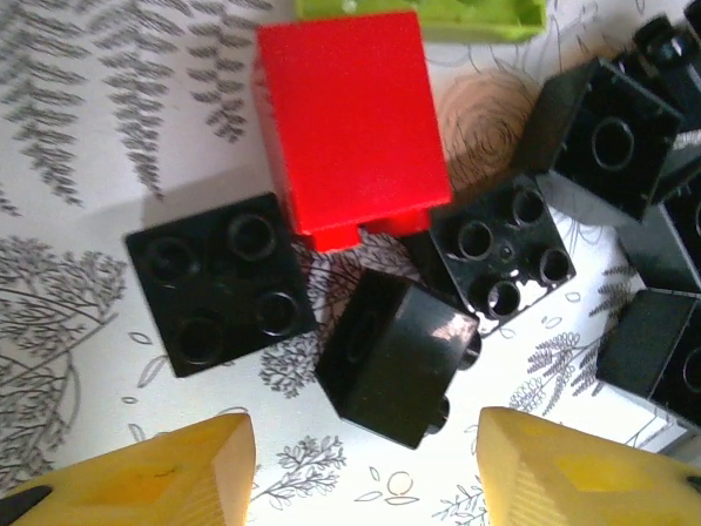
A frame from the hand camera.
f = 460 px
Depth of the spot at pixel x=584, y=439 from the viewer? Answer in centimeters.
7.4 centimeters
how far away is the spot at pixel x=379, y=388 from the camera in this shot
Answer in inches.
3.7 inches
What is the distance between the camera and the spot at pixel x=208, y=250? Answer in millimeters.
92 millimeters
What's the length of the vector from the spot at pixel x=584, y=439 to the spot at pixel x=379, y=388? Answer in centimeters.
3.8 centimeters
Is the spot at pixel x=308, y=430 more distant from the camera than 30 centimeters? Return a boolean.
False
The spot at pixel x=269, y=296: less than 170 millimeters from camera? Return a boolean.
True
